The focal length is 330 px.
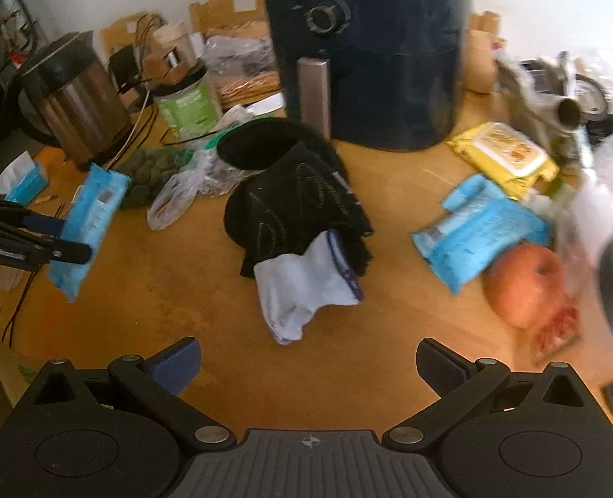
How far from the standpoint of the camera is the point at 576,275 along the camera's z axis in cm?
22.1

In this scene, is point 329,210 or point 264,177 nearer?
point 329,210

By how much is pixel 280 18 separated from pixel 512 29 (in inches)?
17.95

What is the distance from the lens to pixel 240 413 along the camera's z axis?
274mm

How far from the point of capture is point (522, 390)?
0.07 metres

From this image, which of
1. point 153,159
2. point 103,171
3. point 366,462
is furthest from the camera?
point 153,159

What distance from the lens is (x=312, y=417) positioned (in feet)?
0.87

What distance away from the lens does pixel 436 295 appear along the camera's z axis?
12.20 inches

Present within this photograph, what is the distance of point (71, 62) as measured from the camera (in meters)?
0.39

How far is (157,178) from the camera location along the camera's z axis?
0.43 m

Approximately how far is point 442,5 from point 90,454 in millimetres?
404

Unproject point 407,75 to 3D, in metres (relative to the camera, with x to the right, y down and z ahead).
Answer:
(0.112, -0.195, 0.322)

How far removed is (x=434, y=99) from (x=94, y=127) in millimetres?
576

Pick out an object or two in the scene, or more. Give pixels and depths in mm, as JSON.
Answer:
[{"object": "dark air fryer", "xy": [368, 42], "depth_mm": 299}, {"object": "steel kettle", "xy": [76, 100], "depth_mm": 445}, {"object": "apple", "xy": [527, 285], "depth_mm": 240}, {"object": "light grey sock", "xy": [302, 290], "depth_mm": 281}, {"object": "yellow wipe pack", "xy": [505, 153], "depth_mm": 350}]

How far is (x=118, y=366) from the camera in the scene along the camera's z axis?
0.252ft

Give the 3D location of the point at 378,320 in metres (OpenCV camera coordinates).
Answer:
(0.068, 0.068, 0.305)

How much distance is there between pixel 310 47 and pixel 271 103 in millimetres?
215
